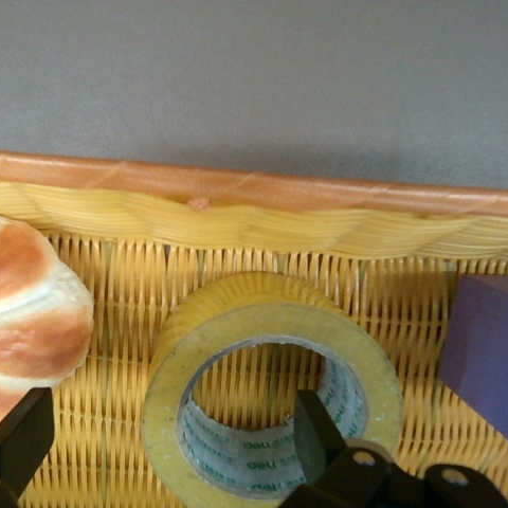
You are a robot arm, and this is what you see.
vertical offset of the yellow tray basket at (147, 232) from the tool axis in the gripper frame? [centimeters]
up by 7.2 cm
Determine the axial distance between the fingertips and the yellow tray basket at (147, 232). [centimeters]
3.3 cm
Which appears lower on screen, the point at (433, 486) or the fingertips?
the point at (433, 486)
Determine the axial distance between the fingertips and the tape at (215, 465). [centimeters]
2.6 cm
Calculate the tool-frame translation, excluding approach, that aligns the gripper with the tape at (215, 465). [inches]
right by 0.7 in, down by 1.5 in
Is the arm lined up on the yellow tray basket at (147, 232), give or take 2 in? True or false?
false
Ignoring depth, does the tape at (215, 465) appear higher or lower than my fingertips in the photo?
lower
